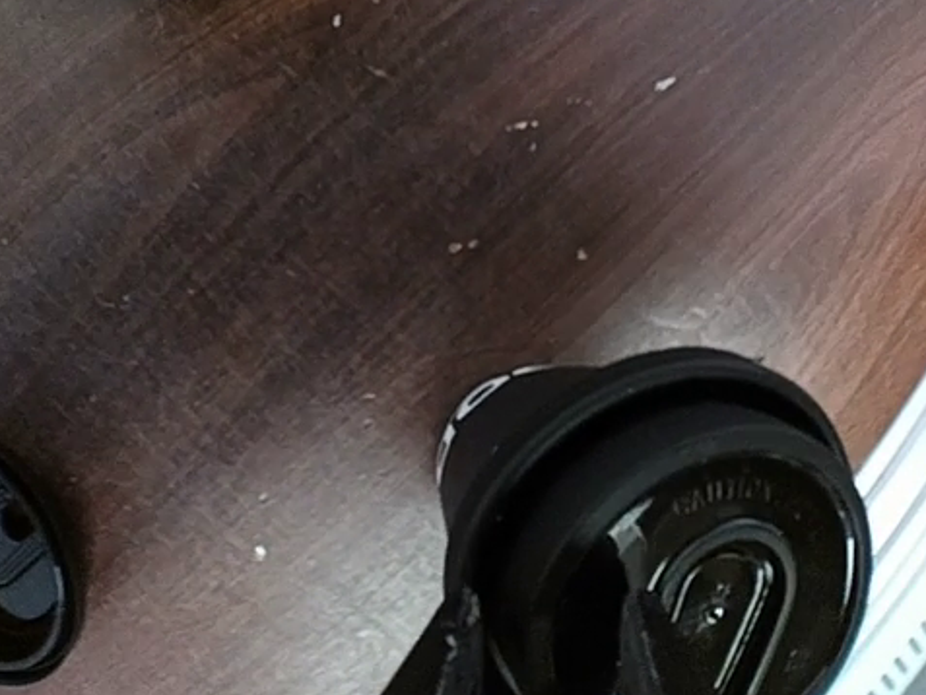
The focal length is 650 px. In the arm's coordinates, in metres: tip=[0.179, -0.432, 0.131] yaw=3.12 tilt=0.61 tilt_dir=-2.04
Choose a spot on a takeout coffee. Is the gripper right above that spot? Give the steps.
Takeout coffee: at (655, 525)
Spot straight below the gripper: (552, 619)
Error right in the image ≈ 0.015 m
Error up in the image ≈ 0.016 m
Image right, in the arm's axes = (cos(yaw), sin(yaw)) = (cos(3.12), sin(3.12)) = (-1.000, 0.022)
Image up, in the arm's axes = (-sin(yaw), cos(yaw)) = (-0.022, -1.000)
Move = error right × image right + error up × image up = 0.015 × (-1.000, 0.022) + 0.016 × (-0.022, -1.000) = (-0.015, -0.016) m
New position = tip + move = (0.179, -0.432) + (-0.015, -0.016) = (0.164, -0.448) m
Length of the move = √((-0.015)² + (-0.016)²) = 0.022 m
Lined up (within 0.02 m)? 0.022 ≥ 0.02, so no
